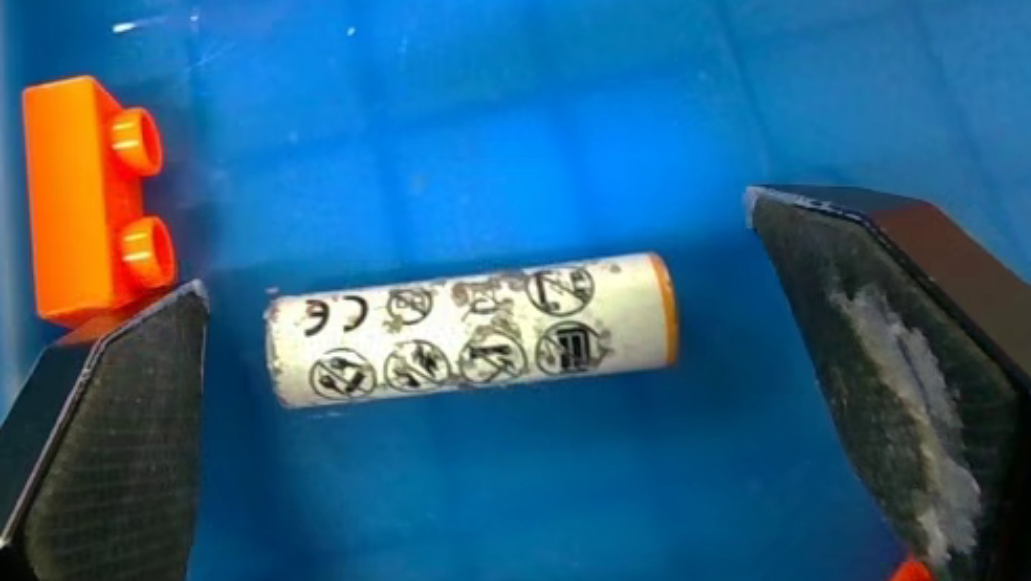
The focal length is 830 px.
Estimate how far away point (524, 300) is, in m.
0.096
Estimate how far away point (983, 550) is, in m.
0.066
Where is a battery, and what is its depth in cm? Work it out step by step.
Position in the image: (581, 319)
Edges: (270, 357), (675, 307)
Size in pixels = sqrt((675 - 270)^2 + (357 - 307)^2) = 408 px
Physical size: about 4.7 cm
Distance = focal length * physical size / size in pixels = 830 * 4.7 / 408 = 9.6 cm
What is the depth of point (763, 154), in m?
0.109
